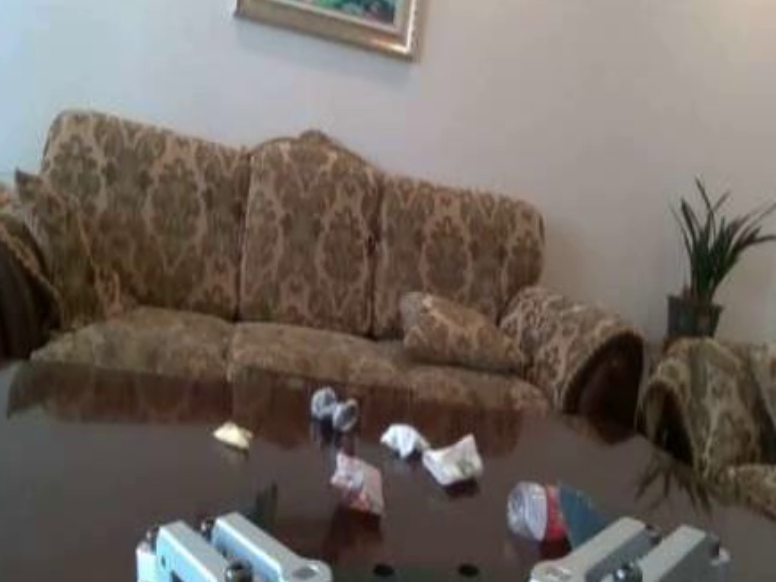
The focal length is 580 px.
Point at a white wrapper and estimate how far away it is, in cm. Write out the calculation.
Location: (458, 463)
Opposite edges: (431, 473), (477, 455)
Span in the image = √((477 − 431)² + (473 − 455)²) = 49 px
Real span ≈ 8.8 cm
Distance = focal length × real span ÷ span in the image = 580 × 8.8 ÷ 49 = 104.2 cm
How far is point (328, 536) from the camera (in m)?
0.808
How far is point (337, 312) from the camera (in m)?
2.362
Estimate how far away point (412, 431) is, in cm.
112.9
